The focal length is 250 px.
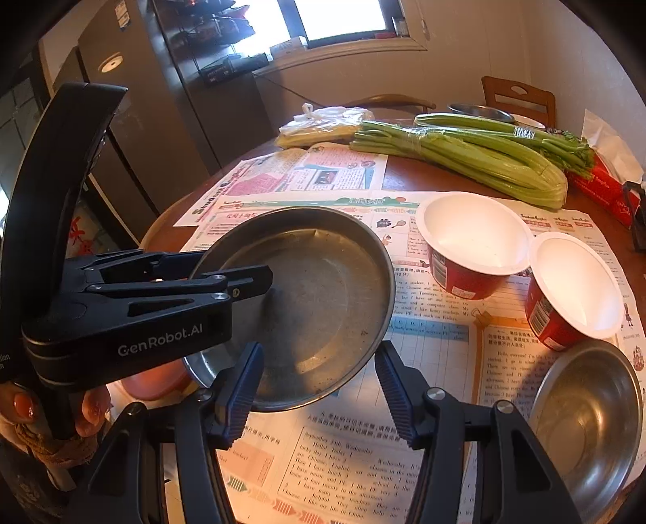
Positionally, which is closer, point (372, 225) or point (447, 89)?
point (372, 225)

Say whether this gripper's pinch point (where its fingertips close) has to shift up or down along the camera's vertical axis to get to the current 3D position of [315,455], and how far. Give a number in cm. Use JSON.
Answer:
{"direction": "down", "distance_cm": 8.2}

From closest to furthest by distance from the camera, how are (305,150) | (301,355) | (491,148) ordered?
(301,355), (491,148), (305,150)

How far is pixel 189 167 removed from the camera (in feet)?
2.637

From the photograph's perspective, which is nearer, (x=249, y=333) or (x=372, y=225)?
(x=249, y=333)

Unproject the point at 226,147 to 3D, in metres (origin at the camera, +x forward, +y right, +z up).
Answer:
(0.889, -0.403, 0.576)

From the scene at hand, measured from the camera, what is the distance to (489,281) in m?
0.153

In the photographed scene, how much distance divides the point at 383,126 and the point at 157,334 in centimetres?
46.2

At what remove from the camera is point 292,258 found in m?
0.178

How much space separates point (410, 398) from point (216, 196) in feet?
1.662

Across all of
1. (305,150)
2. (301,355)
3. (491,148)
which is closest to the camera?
(301,355)

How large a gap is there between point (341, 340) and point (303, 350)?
0.078 ft

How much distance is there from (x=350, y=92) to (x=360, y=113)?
801 mm

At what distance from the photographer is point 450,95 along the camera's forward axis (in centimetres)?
87.2

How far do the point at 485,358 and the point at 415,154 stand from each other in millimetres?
345

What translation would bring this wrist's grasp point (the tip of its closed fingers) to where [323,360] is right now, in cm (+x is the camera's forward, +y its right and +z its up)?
(0.6, 0.1, -0.8)

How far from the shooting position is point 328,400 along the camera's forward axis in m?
0.163

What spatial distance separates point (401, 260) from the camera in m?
0.230

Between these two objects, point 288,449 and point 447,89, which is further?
point 447,89

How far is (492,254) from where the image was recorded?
0.204 m

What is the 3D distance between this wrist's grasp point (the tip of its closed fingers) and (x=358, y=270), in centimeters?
5.7

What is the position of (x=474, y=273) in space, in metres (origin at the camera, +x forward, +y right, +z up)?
(0.152, 0.109, 0.006)

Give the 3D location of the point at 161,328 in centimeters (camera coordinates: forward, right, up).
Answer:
(6.7, -5.1, -1.5)

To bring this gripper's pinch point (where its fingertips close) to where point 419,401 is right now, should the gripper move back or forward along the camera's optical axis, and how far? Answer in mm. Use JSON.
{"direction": "back", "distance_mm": 56}

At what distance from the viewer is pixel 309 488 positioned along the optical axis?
0.404 ft

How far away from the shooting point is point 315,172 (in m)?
0.401

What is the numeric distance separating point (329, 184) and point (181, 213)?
12.59 inches
